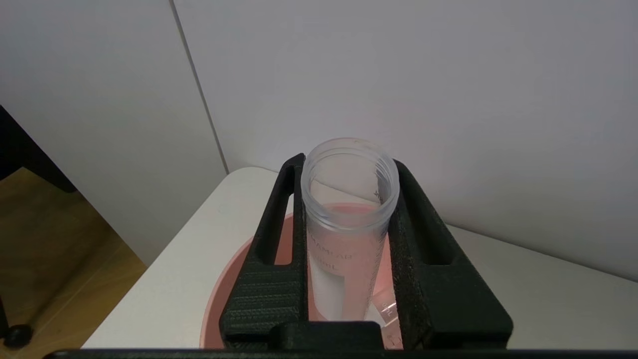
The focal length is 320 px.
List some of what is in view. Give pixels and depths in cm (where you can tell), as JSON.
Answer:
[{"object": "empty clear tube", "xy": [349, 199]}, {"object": "pink bowl", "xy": [223, 287], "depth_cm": 18.1}]

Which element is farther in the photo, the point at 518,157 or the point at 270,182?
the point at 270,182

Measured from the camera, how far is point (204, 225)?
306 millimetres

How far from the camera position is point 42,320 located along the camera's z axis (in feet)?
3.471

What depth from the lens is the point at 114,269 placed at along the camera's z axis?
3.873 ft

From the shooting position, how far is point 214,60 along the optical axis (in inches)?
10.18

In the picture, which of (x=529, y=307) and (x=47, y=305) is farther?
(x=47, y=305)

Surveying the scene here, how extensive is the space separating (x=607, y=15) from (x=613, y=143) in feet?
0.257

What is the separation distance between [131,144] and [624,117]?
47.3cm

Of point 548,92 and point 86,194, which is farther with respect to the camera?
point 86,194

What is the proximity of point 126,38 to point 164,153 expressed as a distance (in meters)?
0.153

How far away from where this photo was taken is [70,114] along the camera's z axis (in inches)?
16.24

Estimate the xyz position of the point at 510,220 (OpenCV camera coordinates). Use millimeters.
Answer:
(160, 36, 262)

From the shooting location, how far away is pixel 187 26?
0.243 metres

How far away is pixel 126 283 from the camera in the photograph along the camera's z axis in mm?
1134

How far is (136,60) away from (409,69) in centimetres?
24.2

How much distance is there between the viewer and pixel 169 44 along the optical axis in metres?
0.262

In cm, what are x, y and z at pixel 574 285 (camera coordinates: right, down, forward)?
(20.2, 8.5, 24.9)
